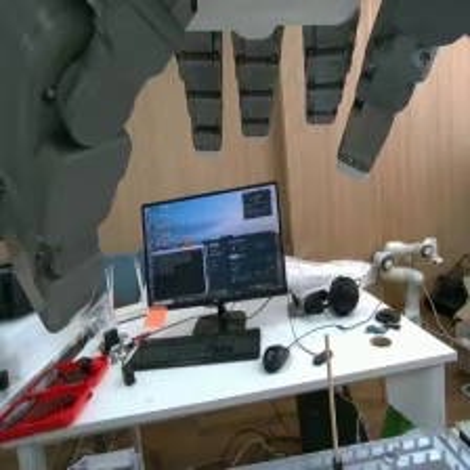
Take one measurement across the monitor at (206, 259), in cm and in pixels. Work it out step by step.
True span: about 54.1 cm
Edge pixels: (145, 265), (283, 253)
Apparent span = sqrt((283 - 145)^2 + (265 - 253)^2) = 139 px
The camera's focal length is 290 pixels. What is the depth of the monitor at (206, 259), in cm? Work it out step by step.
Depth = focal length * true span / apparent span = 290 * 54.1 / 139 = 112.9 cm
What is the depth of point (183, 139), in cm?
277.3
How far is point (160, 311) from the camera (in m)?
1.108
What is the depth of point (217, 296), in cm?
109.9
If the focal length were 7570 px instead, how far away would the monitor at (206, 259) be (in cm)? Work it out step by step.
Depth = focal length * true span / apparent span = 7570 * 54.1 / 139 = 2946.3 cm
